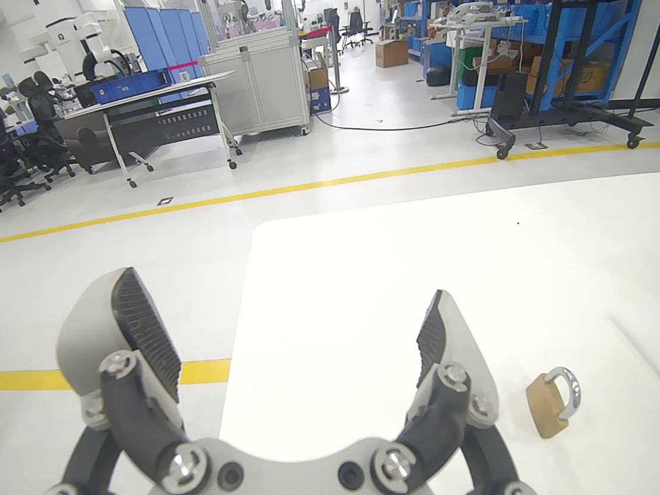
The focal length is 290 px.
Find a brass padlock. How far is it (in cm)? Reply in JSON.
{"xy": [551, 415], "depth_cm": 21.6}
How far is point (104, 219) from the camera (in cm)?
239.9
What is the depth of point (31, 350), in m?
1.45
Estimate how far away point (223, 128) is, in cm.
250.3
